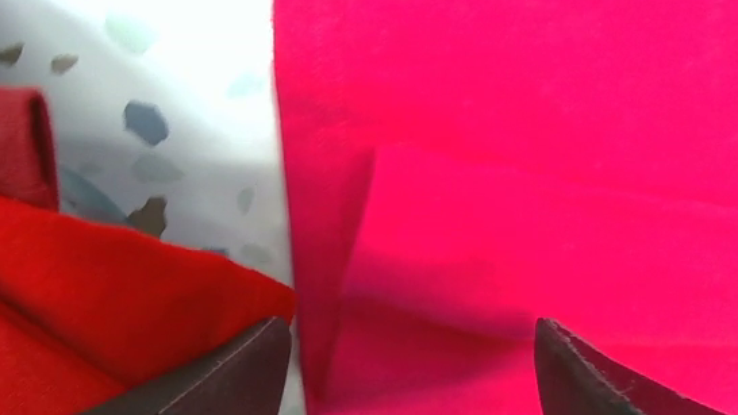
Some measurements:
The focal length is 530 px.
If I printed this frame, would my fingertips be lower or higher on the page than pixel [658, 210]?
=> lower
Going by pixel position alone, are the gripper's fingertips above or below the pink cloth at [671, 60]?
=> below
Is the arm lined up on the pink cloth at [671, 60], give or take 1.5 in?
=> no
